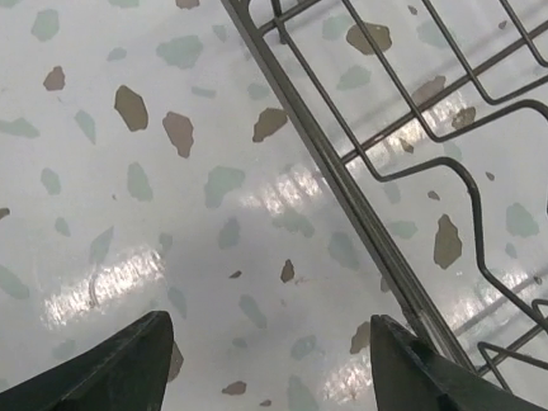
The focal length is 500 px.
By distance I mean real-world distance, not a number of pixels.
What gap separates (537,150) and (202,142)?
0.161m

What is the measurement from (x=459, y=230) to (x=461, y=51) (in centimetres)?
8.5

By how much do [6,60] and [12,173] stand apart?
48mm

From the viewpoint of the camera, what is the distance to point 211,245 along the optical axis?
8.77 inches

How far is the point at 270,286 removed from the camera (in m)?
0.224

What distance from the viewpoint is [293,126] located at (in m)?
0.228

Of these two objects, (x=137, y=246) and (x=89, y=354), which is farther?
(x=137, y=246)

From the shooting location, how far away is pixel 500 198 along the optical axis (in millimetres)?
235

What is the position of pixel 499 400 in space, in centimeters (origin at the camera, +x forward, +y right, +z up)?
(7.9, 3.8, -3.3)

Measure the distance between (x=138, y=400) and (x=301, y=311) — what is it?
11.8cm

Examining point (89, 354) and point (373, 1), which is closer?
point (89, 354)

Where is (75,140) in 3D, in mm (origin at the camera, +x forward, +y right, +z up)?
(221, -86, 28)

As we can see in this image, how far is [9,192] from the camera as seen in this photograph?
0.217 m

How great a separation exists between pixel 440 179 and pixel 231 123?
10.1 cm

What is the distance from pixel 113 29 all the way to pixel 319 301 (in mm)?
151

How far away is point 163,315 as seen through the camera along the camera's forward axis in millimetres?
143

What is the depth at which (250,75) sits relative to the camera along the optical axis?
228 mm

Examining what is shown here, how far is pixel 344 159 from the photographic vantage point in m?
0.229

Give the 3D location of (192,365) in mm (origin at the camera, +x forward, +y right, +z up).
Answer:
(219, -37, -72)

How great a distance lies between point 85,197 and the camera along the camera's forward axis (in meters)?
0.220
